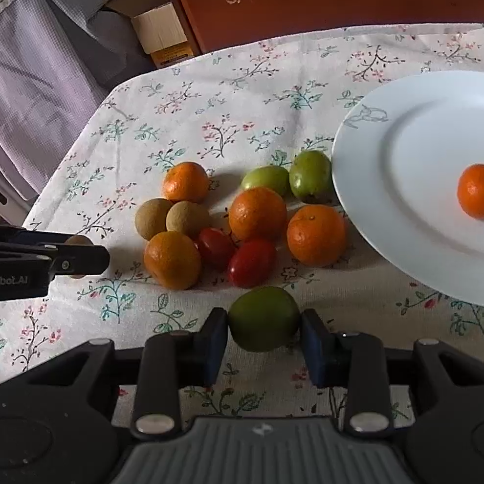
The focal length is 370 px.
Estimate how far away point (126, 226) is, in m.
0.26
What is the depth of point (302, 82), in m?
0.31
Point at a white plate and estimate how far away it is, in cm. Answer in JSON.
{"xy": [403, 148], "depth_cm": 22.3}
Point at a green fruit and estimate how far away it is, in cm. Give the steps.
Pixel: (265, 316)
Edges: (254, 289), (274, 348)
Span in the image = sqrt((274 - 254)**2 + (348 - 289)**2) = 62 px
True span ~ 2.5 cm
Depth = focal length * true span / span in the image = 370 * 2.5 / 62 = 14.9 cm
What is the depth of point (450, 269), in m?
0.16
